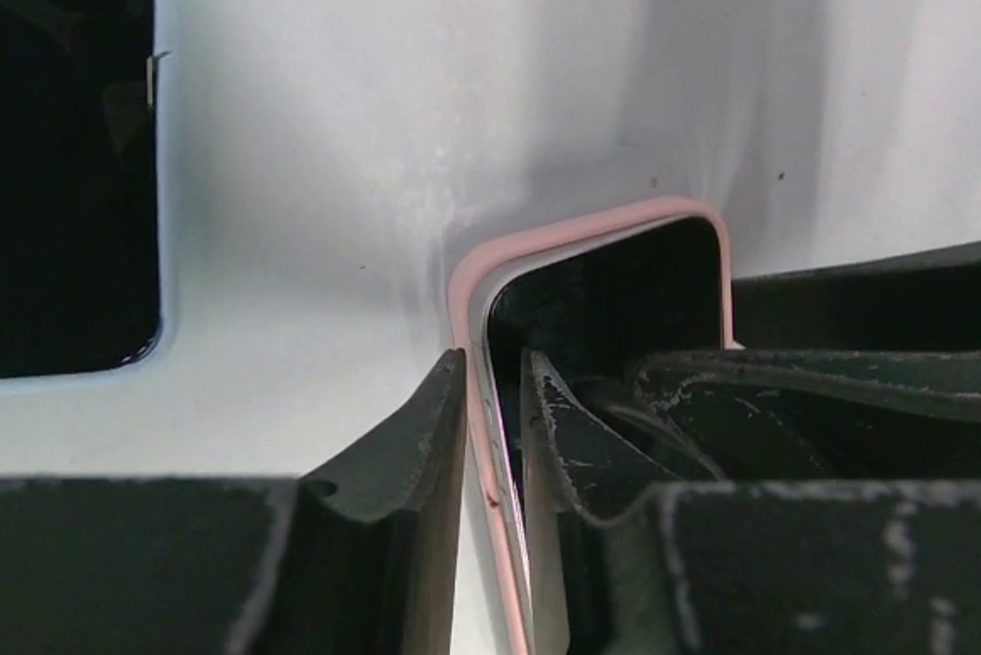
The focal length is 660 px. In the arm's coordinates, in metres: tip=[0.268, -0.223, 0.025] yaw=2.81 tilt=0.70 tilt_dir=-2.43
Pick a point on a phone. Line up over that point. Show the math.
Phone: pixel (501, 261)
Going straight down, the gripper lands at: (481, 355)
Gap right in the picture ≈ 0.009 m
Gap up in the picture ≈ 0.020 m
Picture right, in the arm's axes = (cos(yaw), sin(yaw)) = (cos(2.81), sin(2.81)) = (-0.946, 0.326)
Picture up, in the arm's axes = (-sin(yaw), cos(yaw)) = (-0.326, -0.946)
Move = gap right × picture right + gap up × picture up = 0.009 × (-0.946, 0.326) + 0.020 × (-0.326, -0.946) = (-0.015, -0.016) m
Target = tip + move = (0.268, -0.223) + (-0.015, -0.016) = (0.253, -0.239) m
Length of the move = √((-0.015)² + (-0.016)²) = 0.022 m
Already lined up (within 0.02 m)? 0.022 ≥ 0.02, so no
